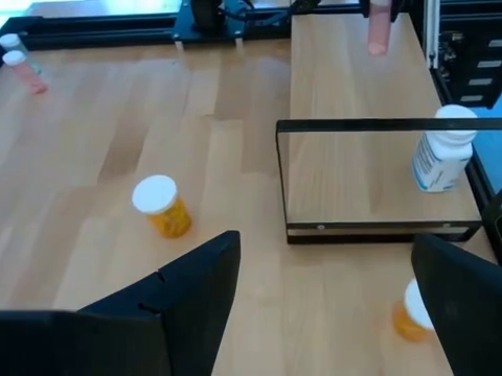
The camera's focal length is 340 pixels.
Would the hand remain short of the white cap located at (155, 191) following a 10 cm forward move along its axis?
Yes
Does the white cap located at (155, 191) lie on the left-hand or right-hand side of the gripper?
left
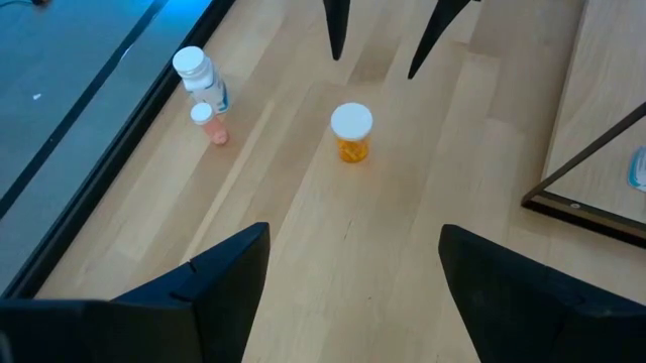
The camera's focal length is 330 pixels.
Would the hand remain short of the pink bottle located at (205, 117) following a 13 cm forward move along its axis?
Yes
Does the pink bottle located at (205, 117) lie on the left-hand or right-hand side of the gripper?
left
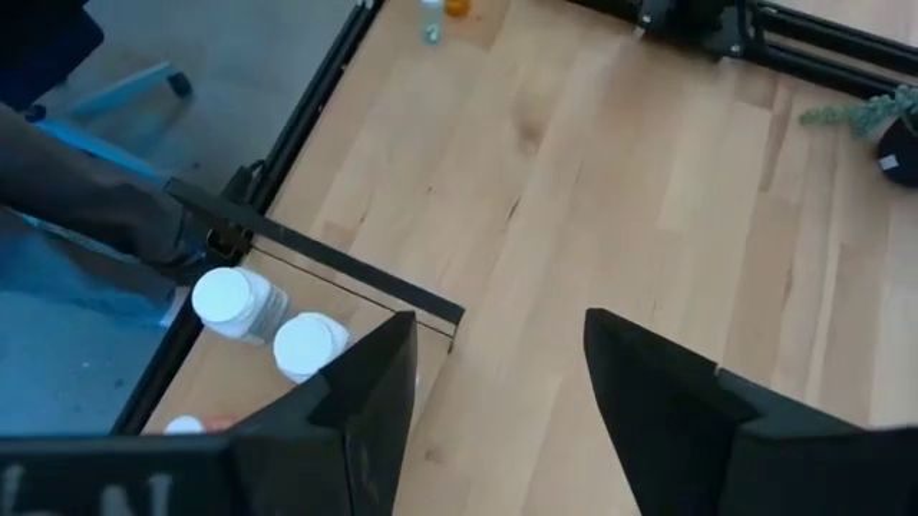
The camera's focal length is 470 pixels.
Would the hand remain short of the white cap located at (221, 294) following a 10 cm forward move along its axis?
Yes
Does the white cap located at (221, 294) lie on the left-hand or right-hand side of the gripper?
left
